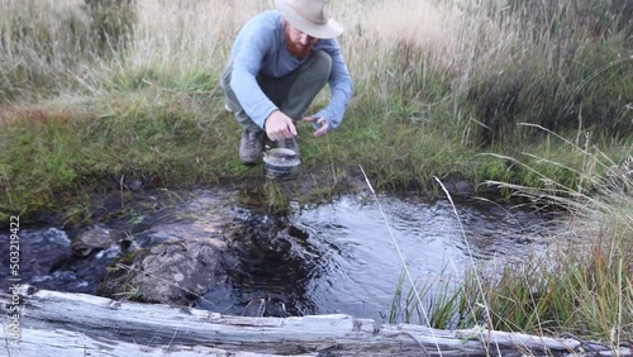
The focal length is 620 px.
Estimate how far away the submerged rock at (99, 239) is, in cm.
326.8
